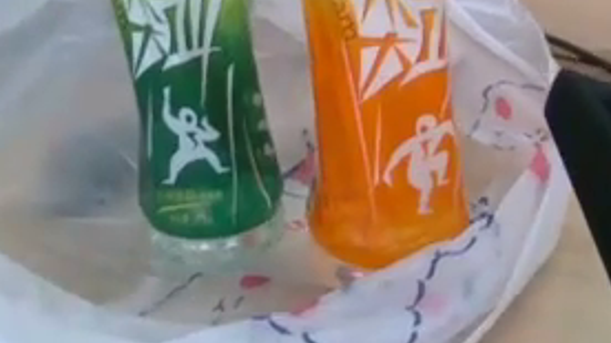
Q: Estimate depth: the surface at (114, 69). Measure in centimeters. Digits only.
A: 38.4
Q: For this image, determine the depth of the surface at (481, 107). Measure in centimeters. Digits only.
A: 37.3
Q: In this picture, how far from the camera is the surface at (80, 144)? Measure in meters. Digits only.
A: 0.387
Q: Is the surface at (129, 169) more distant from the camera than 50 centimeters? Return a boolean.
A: false
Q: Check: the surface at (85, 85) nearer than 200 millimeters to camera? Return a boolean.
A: false
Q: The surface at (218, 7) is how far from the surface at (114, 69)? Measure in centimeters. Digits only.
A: 11.6
